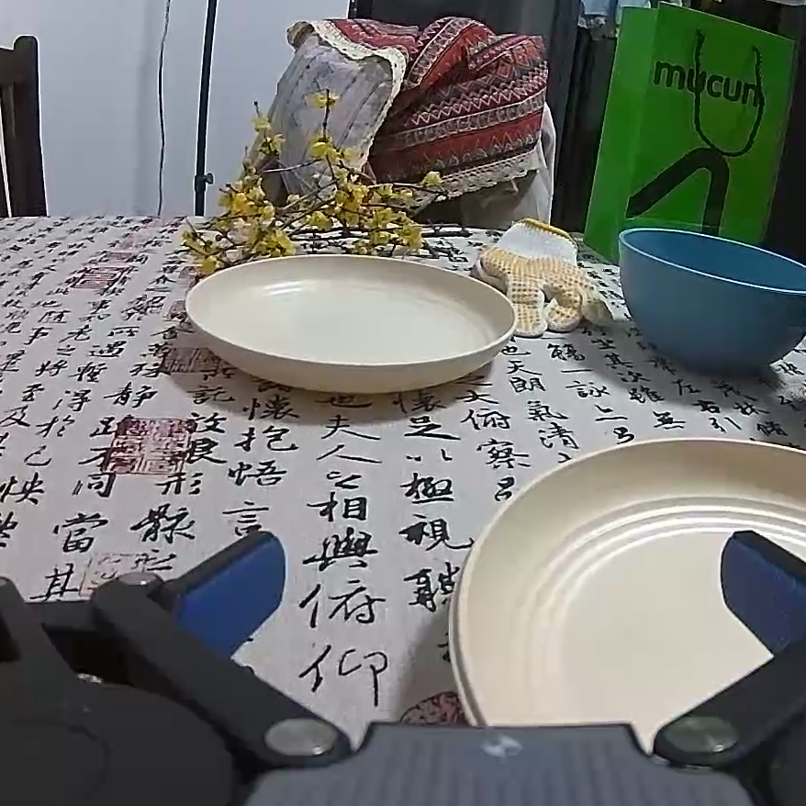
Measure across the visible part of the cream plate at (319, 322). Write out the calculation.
Physical span: about 19.3 cm
Opposite edges: (190, 319), (513, 328)
Apparent span = sqrt((513 - 190)^2 + (328 - 319)^2) = 323 px
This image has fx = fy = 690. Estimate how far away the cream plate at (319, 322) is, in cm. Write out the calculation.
Distance from the camera = focal length * physical span / apparent span = 690 * 19.3 / 323 = 41.2 cm
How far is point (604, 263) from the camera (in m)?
0.691
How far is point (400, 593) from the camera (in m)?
0.221
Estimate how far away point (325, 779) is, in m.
0.051
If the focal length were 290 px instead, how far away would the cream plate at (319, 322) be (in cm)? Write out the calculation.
Distance from the camera = focal length * physical span / apparent span = 290 * 19.3 / 323 = 17.3 cm
